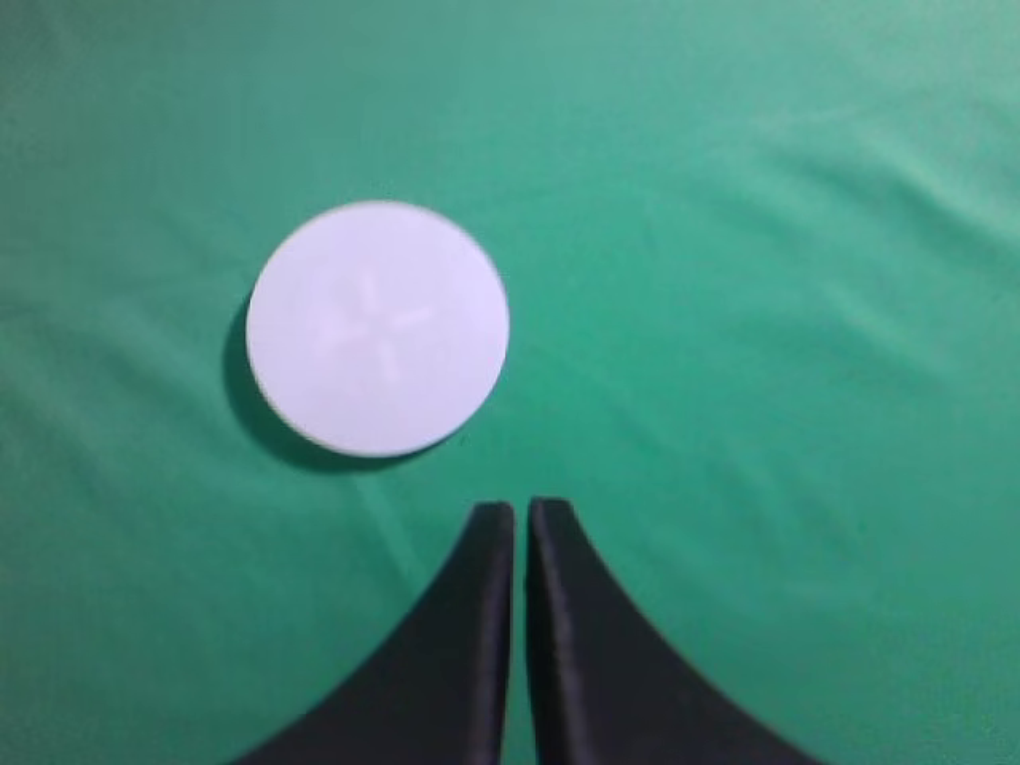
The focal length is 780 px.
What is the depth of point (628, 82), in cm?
36.7
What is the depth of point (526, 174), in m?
0.37
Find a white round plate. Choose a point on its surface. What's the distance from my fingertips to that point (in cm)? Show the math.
Where the fingertips would meet: at (524, 562), depth ≈ 12.0 cm
White round plate: at (380, 317), depth ≈ 35.9 cm
Ahead = object depth - fingertip depth = 35.9 - 12.0 = 23.9 cm
Right of the fingertips ≈ -6.2 cm
Down from the fingertips ≈ -4.9 cm
Total distance = √(ahead² + right² + down²) = √(23.9² + (-6.2)² + (-4.9)²) = 25.2 cm
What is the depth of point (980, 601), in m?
0.32
